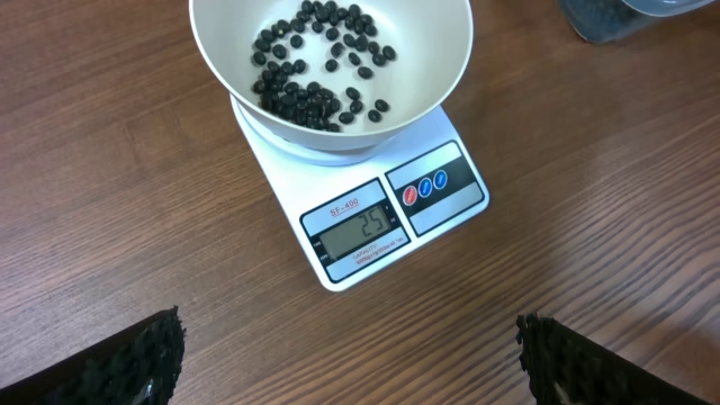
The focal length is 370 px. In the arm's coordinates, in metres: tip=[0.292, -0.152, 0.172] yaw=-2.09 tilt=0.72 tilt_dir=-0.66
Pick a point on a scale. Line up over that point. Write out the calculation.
Scale: at (374, 200)
Where the gripper would land: (329, 310)
Gap right in the image ≈ 0.030 m
Gap up in the image ≈ 0.081 m
Image right, in the arm's axes = (cos(yaw), sin(yaw)) = (cos(-2.09), sin(-2.09)) = (-0.496, -0.868)
Image up, in the arm's axes = (-sin(yaw), cos(yaw)) = (0.868, -0.496)
Move = gap right · image right + gap up · image up = 0.030 · (-0.496, -0.868) + 0.081 · (0.868, -0.496) = (0.055, -0.066) m
Goal = tip + move = (0.292, -0.152) + (0.055, -0.066) = (0.347, -0.218) m
Distance to move = √(0.055² + (-0.066)²) = 0.086 m
Lined up before the move (within 0.02 m)? 0.086 ≥ 0.02, so no
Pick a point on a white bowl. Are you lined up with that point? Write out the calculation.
White bowl: at (423, 26)
Where the gripper would land: (329, 310)
Gap right in the image ≈ 0.060 m
Gap up in the image ≈ 0.203 m
Image right, in the arm's axes = (cos(yaw), sin(yaw)) = (cos(-2.09), sin(-2.09)) = (-0.496, -0.868)
Image up, in the arm's axes = (-sin(yaw), cos(yaw)) = (0.868, -0.496)
Move = gap right · image right + gap up · image up = 0.060 · (-0.496, -0.868) + 0.203 · (0.868, -0.496) = (0.146, -0.153) m
Goal = tip + move = (0.292, -0.152) + (0.146, -0.153) = (0.438, -0.305) m
Distance to move = √(0.146² + (-0.153)²) = 0.211 m
Lined up (within 0.02 m)? 0.211 ≥ 0.02, so no
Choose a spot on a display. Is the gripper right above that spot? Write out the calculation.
Display: at (368, 225)
Where the gripper would land: (329, 310)
Gap right in the image ≈ 0.027 m
Gap up in the image ≈ 0.062 m
Image right, in the arm's axes = (cos(yaw), sin(yaw)) = (cos(-2.09), sin(-2.09)) = (-0.496, -0.868)
Image up, in the arm's axes = (-sin(yaw), cos(yaw)) = (0.868, -0.496)
Move = gap right · image right + gap up · image up = 0.027 · (-0.496, -0.868) + 0.062 · (0.868, -0.496) = (0.040, -0.054) m
Goal = tip + move = (0.292, -0.152) + (0.040, -0.054) = (0.332, -0.206) m
Distance to move = √(0.040² + (-0.054)²) = 0.067 m
Lined up (within 0.02 m)? 0.067 ≥ 0.02, so no
